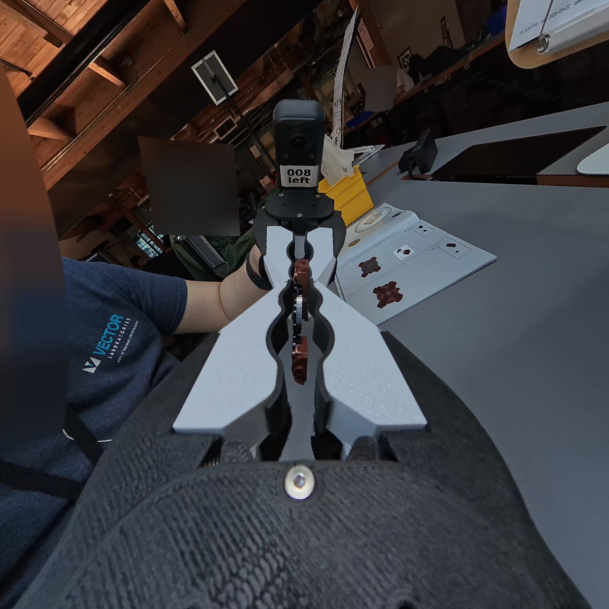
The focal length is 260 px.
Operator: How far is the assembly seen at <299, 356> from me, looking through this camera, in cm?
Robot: 13.7
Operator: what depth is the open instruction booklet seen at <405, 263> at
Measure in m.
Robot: 0.365
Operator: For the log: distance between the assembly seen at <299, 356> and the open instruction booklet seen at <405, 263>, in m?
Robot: 0.285
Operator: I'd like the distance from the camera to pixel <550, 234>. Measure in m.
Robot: 0.252
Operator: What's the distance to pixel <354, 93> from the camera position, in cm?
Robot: 427.8
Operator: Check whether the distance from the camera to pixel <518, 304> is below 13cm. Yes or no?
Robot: No.
